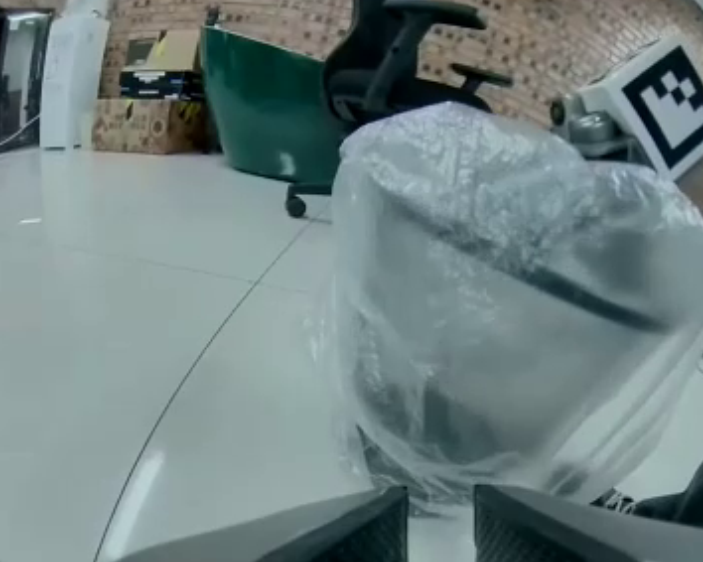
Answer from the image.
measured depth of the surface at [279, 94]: 129.7 cm
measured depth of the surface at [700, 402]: 47.3 cm
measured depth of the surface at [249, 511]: 22.8 cm
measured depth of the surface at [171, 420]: 30.6 cm
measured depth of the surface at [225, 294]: 54.7 cm
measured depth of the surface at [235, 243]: 75.0 cm
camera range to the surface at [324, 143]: 138.3 cm
